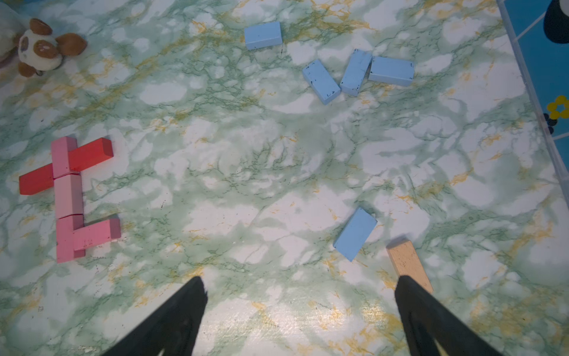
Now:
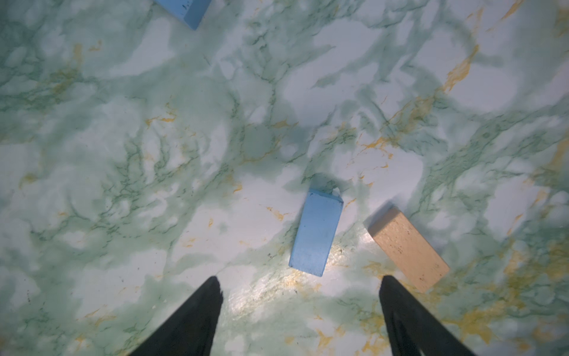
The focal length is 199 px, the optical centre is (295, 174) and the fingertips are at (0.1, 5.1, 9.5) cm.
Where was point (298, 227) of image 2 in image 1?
[344, 228]
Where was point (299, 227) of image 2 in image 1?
[347, 226]
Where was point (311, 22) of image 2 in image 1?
[385, 123]
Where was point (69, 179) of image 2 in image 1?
[224, 148]
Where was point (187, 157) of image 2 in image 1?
[294, 163]
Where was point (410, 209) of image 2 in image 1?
[415, 245]
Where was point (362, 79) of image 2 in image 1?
[405, 161]
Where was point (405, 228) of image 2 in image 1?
[410, 251]
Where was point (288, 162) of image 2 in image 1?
[350, 188]
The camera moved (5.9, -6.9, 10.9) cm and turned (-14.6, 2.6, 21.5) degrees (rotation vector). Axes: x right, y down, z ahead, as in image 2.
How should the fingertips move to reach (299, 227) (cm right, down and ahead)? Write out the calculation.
Match in image 1: (347, 226)
Lens distortion: small
With the camera's turn undone = (347, 226) rotated by (14.6, -2.6, -21.5) degrees = (342, 155)
Disparity in y = 155 - 227 = -72 px
Pixels from centre = 155 - 174 = -19 px
Depth = (focal length × move down - pixels from centre × move ahead) / disparity = (199 × (-6.9) - (-19) × 10.9) / (-72) = (-1373.1 - (-207.1)) / (-72) = -1166 / (-72) = 16.2 cm
Right of the camera ≈ 0.3 cm
Down from the camera ≈ 4.1 cm
Offset = (right, down, depth) - fingertips = (0.3, 4.1, 16.2) - (0.1, 5.1, 9.5) = (0.2, -1.0, 6.7) cm
Between the fingers? no
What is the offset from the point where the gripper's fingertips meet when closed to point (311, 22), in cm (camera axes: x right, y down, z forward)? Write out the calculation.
Match in image 1: (385, 123)
Lens distortion: small
With the camera's turn undone = (385, 123) rotated by (14.6, -2.6, -21.5) degrees = (348, 34)
Disparity in x = 348 - 311 = 37 px
Pixels from centre = 348 - 295 = 53 px
Depth = (focal length × move right - pixels from centre × move ahead) / disparity = (199 × 5.9 - 53 × 10.9) / 37 = (1174.1 - 577.7) / 37 = 596.4 / 37 = 16.1 cm
Right of the camera ≈ 1.3 cm
Down from the camera ≈ -11.5 cm
Offset = (right, down, depth) - fingertips = (1.3, -11.5, 16.1) - (0.1, 5.1, 9.5) = (1.2, -16.6, 6.6) cm
Between the fingers? no
